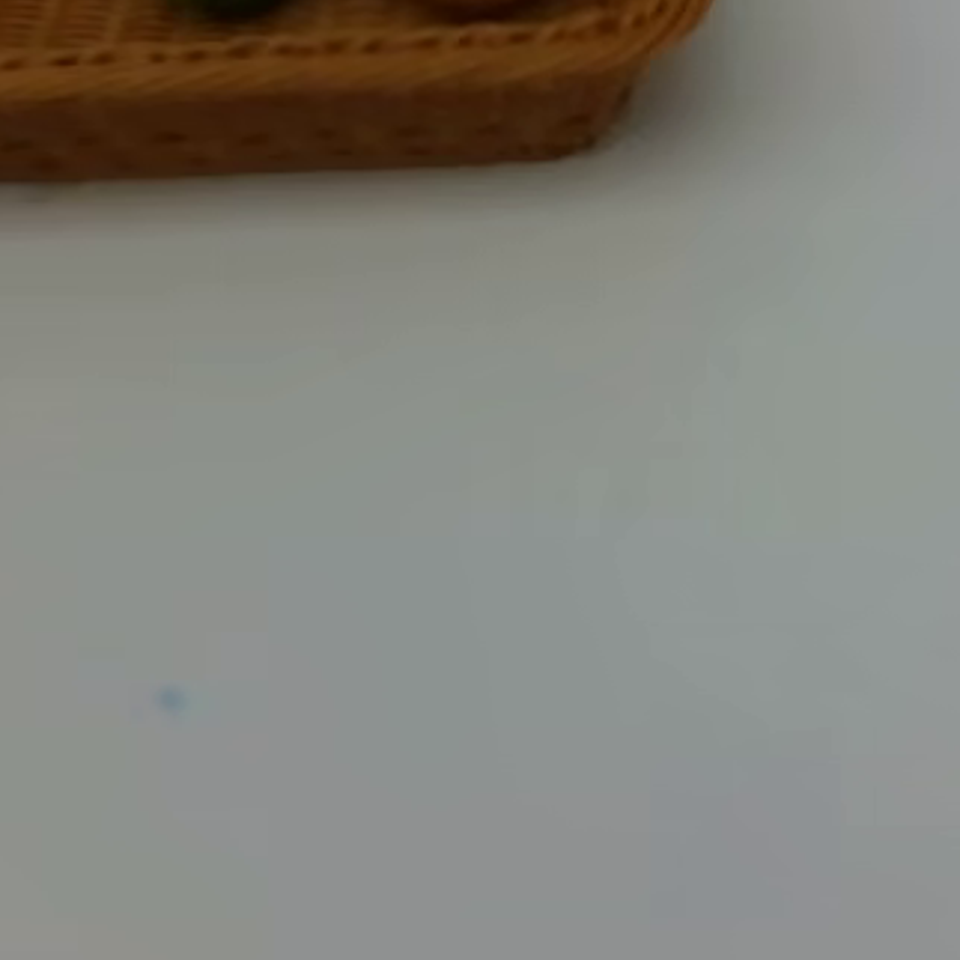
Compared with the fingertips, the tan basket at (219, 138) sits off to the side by 7.3 cm to the left.
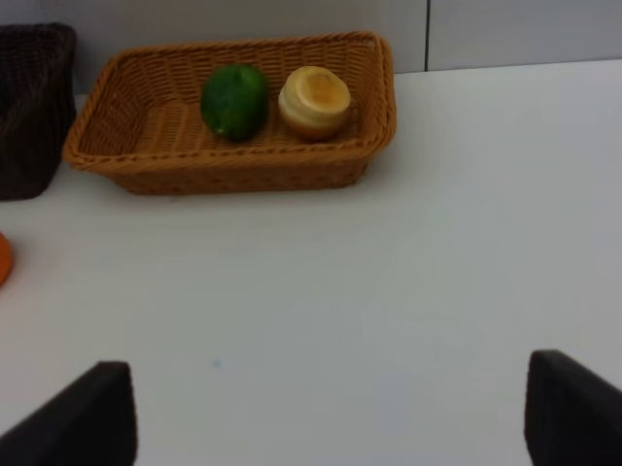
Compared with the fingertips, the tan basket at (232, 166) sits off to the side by 6.8 cm to the left.
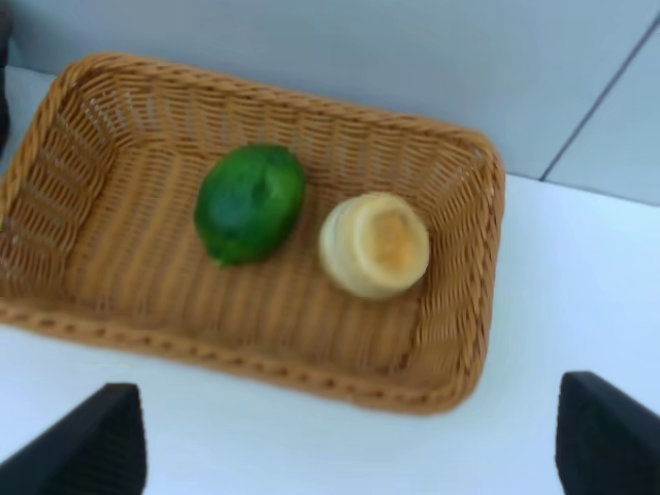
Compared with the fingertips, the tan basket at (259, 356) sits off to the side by 4.2 cm to the left.
